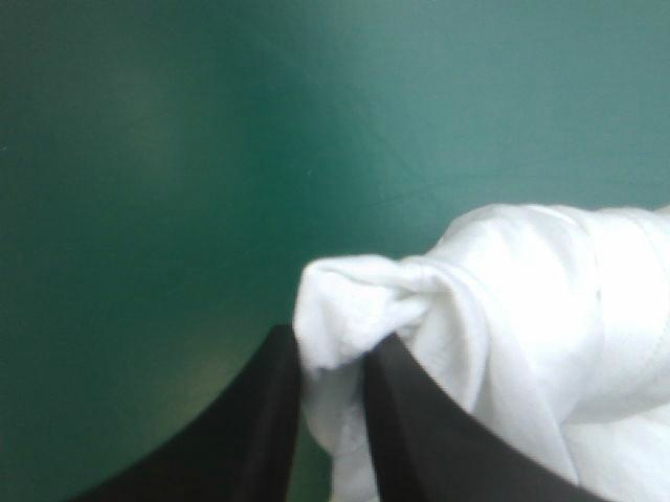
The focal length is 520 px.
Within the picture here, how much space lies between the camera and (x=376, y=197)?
0.785 feet

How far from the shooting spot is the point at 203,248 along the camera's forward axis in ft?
0.832

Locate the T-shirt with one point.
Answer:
(525, 302)

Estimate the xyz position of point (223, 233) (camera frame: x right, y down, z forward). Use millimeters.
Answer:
(-52, 4, 252)

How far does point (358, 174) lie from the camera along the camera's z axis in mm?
242

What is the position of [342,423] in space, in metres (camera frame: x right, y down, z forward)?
(0.003, 0.046, 0.120)

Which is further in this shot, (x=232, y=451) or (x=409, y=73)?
(x=409, y=73)

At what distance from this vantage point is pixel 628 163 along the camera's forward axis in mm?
220

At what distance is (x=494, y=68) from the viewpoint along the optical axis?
235 mm

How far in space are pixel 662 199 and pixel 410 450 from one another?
19.8 centimetres

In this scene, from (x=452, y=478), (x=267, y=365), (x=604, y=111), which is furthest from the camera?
(x=604, y=111)

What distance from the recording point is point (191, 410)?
0.810 ft

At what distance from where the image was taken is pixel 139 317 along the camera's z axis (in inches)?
10.09

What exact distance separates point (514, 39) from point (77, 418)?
27.5cm

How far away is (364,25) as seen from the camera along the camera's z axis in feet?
0.817

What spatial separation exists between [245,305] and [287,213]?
1.90 inches

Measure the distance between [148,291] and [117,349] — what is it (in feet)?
0.106

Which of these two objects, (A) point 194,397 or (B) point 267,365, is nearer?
(B) point 267,365
